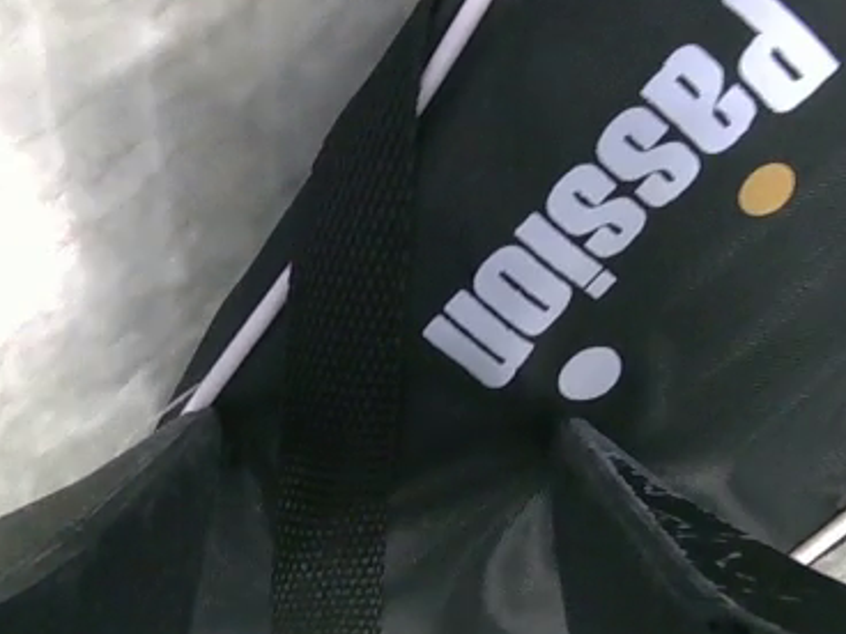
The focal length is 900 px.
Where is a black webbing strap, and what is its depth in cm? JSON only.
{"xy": [355, 228], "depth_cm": 12.9}
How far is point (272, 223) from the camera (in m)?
0.153
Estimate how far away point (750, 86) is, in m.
0.124
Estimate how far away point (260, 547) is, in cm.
15.5
